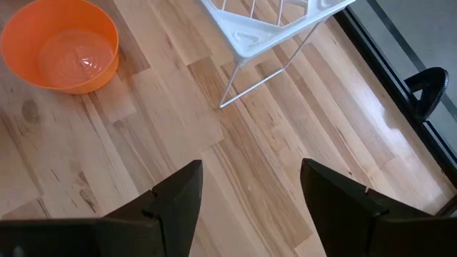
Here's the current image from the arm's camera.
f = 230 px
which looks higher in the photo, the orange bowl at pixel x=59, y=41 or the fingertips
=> The orange bowl at pixel x=59, y=41
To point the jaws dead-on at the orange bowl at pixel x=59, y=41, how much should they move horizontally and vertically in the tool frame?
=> Left: 24.0 centimetres, up: 5.7 centimetres
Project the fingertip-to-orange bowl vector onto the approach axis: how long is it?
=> 22.7 centimetres
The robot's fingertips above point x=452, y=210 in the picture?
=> Yes
